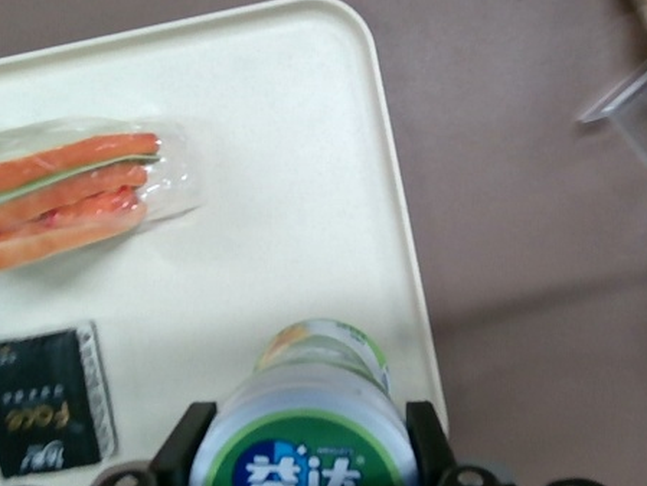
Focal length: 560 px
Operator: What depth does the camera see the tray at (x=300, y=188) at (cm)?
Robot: I'd say 30.4 cm.
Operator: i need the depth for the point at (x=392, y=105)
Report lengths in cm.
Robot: It's roughly 30.0 cm from the lens.
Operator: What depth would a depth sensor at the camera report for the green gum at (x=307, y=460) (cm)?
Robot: Roughly 12.4 cm.
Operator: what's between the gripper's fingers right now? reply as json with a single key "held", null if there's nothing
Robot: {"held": "white bottle with a green and blue label"}
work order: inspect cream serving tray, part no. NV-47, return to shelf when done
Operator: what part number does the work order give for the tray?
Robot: the work order gives the part number as NV-47.
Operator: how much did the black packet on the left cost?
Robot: i can't tell the price of the black packet from a photo.
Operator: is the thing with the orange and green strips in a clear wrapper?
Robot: yes, it's wrapped in clear plastic.
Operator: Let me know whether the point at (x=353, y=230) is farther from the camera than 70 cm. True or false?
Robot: false
